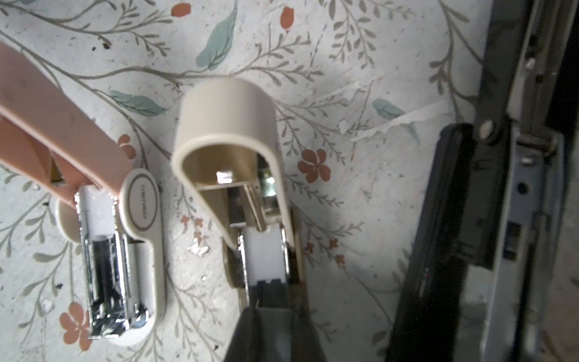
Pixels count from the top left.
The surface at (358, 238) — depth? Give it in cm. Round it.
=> 12
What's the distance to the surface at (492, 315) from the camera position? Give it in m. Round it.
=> 0.09
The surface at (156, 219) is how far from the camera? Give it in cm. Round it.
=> 12
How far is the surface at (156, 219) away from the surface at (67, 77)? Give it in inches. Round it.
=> 3
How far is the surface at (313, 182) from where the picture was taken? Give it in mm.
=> 122
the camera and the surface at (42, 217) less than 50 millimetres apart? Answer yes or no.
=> No.
